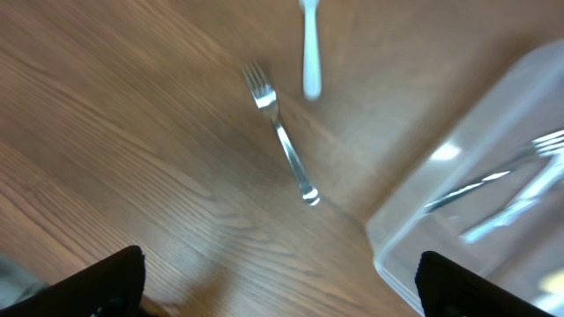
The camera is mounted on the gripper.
- estimated depth of the loose metal fork @ x=285, y=144: 37 centimeters
- measured distance the loose metal fork @ x=285, y=144 to the spot at x=41, y=18: 35 centimeters
- the spot at x=99, y=148 depth estimate: 38 centimeters
- the spot at x=428, y=135 depth estimate: 35 centimeters
- depth reading for the spot at x=359, y=25: 34 centimeters
- distance from camera to the spot at x=41, y=18: 36 centimeters
